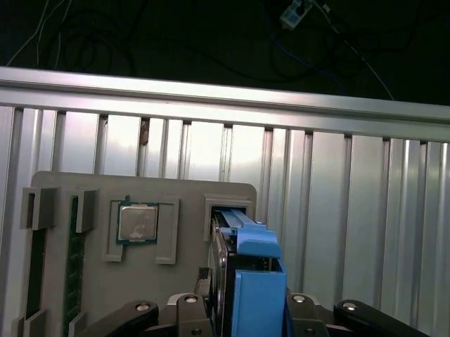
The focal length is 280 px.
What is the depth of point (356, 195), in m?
0.275
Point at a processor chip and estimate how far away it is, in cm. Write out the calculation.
Position in the image: (138, 217)
Edges: (136, 243), (138, 204)
Size in the image = √((138 − 136)² + (243 − 204)²) = 39 px
Physical size ≈ 3.5 cm
Depth = focal length × physical size ÷ size in the image = 280 × 3.5 ÷ 39 = 25.1 cm
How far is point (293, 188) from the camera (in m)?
0.272
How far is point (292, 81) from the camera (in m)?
1.127
